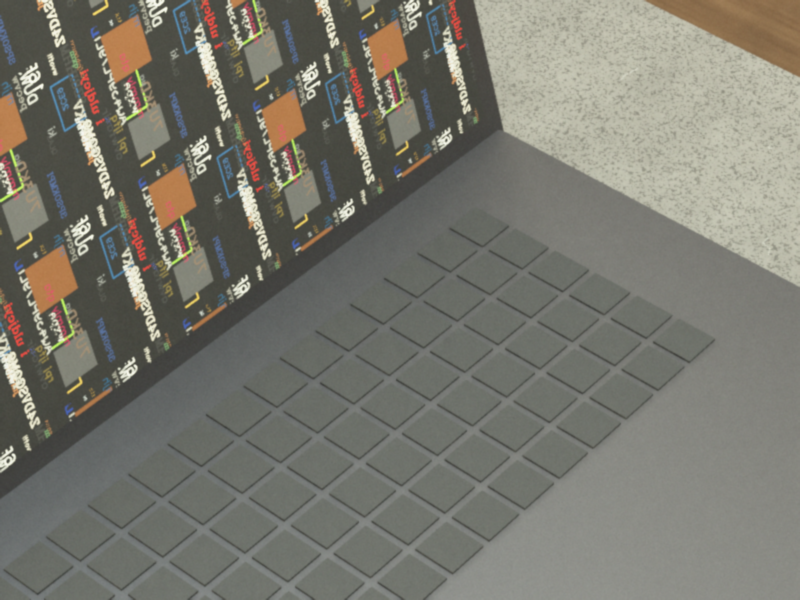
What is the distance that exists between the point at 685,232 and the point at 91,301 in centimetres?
23.5

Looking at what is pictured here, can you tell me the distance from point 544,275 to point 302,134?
0.341 ft

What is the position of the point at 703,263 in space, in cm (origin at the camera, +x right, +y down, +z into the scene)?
(11.3, -1.4, 91.5)

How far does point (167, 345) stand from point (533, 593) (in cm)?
16.3

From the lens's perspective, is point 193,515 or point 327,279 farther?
point 327,279

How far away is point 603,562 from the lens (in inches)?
31.62

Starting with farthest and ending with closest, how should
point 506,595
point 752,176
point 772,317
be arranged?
point 752,176
point 772,317
point 506,595

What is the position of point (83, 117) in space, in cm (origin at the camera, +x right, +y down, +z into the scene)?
(-10.5, -6.1, 81.4)

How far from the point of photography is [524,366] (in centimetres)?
87.0

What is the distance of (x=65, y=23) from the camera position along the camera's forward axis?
0.800 m

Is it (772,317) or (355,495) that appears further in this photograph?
(772,317)

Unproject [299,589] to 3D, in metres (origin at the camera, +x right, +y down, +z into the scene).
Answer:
(-0.032, 0.094, 0.792)

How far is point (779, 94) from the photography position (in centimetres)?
101.2

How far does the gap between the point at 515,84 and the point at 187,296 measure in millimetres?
213

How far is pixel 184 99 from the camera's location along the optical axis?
84.5 centimetres

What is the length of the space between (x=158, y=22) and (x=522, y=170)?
0.184 metres

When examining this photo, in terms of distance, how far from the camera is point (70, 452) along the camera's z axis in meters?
0.836

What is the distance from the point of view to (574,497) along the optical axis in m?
0.825

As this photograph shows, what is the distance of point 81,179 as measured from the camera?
818mm

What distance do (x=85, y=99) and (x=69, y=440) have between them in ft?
0.386

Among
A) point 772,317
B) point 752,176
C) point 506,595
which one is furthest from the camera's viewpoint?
point 752,176

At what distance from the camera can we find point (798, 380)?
86.9 centimetres

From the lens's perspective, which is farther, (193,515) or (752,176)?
(752,176)
